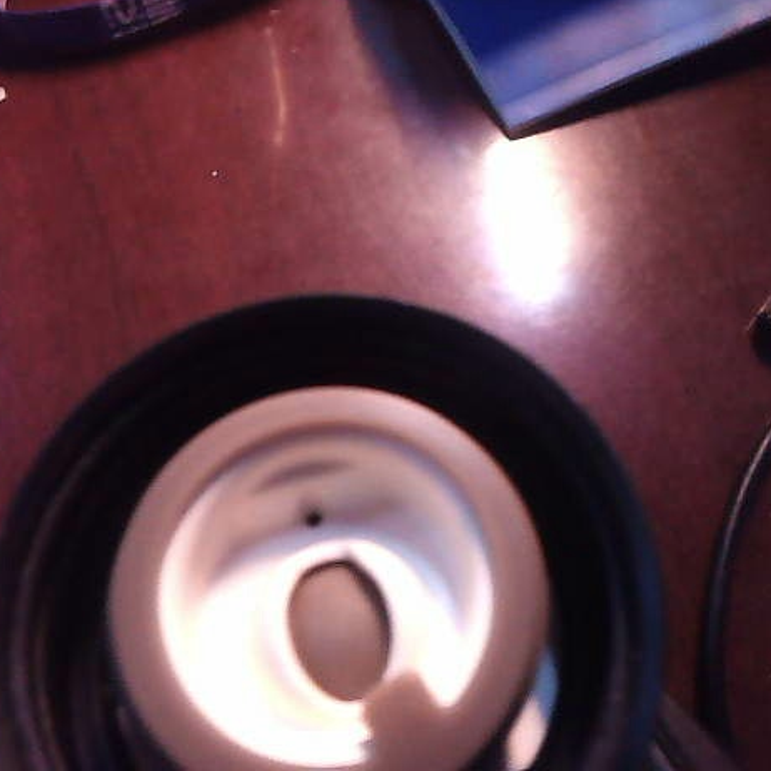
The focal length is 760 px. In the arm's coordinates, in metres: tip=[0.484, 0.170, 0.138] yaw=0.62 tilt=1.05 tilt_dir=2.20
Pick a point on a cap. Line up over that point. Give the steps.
Cap: pixel (324, 573)
Going straight down, the gripper lands at: (314, 663)
Offset right in the image ~ 0.003 m
Offset up in the image ~ 0.005 m
Image right, in the arm's axes = (cos(yaw), sin(yaw)) = (cos(0.62), sin(0.62)) = (0.814, 0.581)
Image up, in the arm's axes = (-sin(yaw), cos(yaw)) = (-0.581, 0.814)
Move = offset right * image right + offset up * image up = 0.003 * (0.814, 0.581) + 0.005 * (-0.581, 0.814) = (0.000, 0.006) m
Goal = tip + move = (0.484, 0.170) + (0.000, 0.006) = (0.484, 0.176) m
Length of the move = sqrt(0.000**2 + 0.006**2) = 0.006 m
Lined up to begin with (within 0.02 m)? 0.006 < 0.02, so yes
